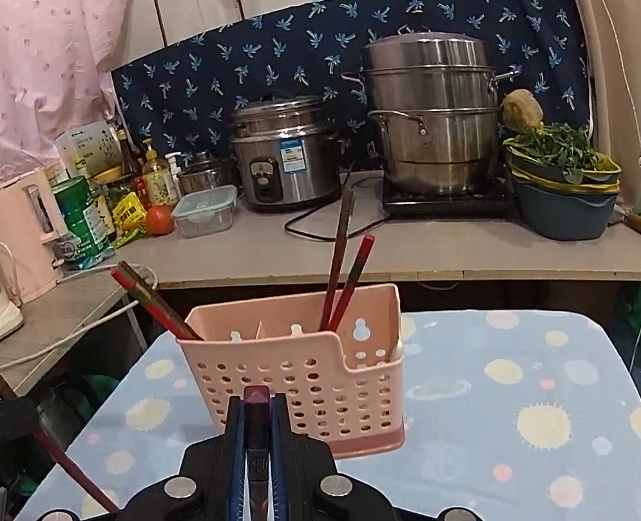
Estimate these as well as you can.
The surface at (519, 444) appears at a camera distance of 32.1 cm.
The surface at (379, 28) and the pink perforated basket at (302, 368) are 98.6 cm apart.
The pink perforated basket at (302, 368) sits 30.7 cm from the camera.
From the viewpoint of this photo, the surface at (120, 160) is 117.7 cm away.
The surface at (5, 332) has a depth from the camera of 51.6 cm.
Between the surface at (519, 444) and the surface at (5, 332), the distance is 75.7 cm.
